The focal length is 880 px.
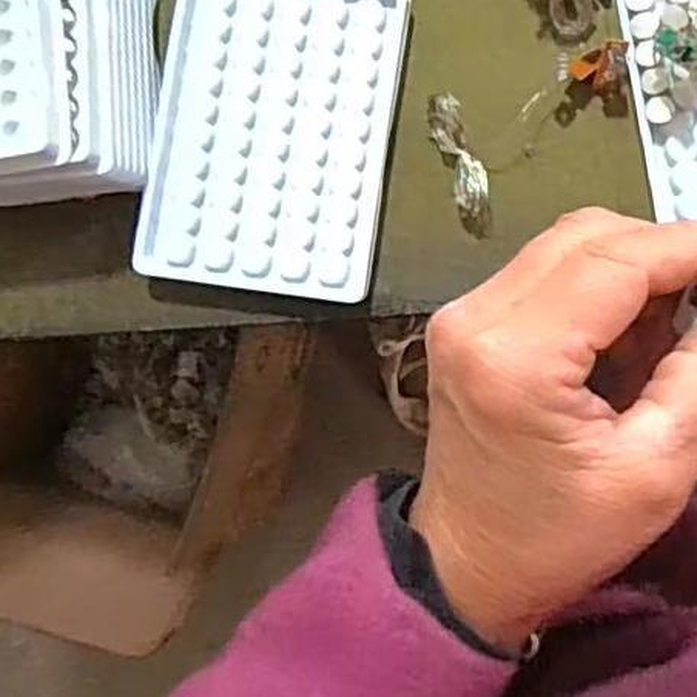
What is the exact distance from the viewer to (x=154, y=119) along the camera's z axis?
359mm

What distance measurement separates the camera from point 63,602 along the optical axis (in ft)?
3.212

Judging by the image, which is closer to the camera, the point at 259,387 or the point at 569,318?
the point at 569,318

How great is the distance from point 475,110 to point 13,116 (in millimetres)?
172

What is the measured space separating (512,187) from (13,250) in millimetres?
207

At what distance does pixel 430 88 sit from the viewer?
0.347m

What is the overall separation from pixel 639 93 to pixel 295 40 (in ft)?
0.461

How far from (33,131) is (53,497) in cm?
78.5

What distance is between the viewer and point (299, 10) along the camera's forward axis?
34.9cm

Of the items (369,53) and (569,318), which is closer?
(569,318)

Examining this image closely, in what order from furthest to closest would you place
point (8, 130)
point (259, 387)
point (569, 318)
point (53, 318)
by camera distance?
point (259, 387)
point (53, 318)
point (8, 130)
point (569, 318)

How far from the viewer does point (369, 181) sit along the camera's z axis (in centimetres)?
34.8

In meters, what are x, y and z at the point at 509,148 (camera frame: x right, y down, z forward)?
(0.065, -0.081, 0.343)

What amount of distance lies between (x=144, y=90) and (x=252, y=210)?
6.4 centimetres

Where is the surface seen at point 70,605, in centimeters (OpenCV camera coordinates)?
(-27.3, 25.1, 97.6)

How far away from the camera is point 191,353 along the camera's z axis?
3.189 feet

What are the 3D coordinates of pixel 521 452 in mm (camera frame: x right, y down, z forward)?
(44, 26, 221)

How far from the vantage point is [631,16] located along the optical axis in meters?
0.324

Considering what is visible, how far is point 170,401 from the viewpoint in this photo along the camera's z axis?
0.982 metres

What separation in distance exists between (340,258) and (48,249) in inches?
4.80

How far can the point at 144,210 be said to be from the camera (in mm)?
362

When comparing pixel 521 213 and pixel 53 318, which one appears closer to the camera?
pixel 521 213

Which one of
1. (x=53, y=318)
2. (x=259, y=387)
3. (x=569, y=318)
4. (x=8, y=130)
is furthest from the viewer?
(x=259, y=387)
